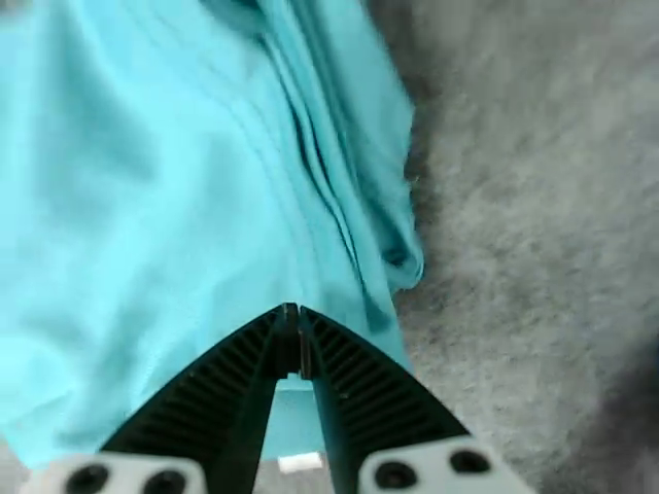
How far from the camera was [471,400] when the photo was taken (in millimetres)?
198

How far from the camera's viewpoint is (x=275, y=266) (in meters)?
0.163

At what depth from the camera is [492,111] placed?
155mm

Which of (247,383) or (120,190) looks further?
(120,190)

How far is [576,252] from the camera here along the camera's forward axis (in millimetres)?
174

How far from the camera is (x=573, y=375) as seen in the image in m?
0.195

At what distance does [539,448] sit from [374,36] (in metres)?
0.185

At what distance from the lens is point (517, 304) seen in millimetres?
182

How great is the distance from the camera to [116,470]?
72mm

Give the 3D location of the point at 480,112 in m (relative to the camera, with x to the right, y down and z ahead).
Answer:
(0.053, -0.043, 0.155)

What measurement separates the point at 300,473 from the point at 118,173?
5.96 inches

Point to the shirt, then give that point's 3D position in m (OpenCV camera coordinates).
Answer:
[155, 175], at (-0.055, -0.022, 0.158)

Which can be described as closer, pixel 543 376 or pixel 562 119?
pixel 562 119

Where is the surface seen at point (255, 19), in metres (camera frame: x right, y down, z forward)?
(-0.018, -0.063, 0.133)

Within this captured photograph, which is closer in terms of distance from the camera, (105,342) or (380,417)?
(380,417)

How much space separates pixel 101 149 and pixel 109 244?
0.112 feet

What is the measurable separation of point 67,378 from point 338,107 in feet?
0.498

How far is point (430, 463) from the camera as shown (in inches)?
2.91
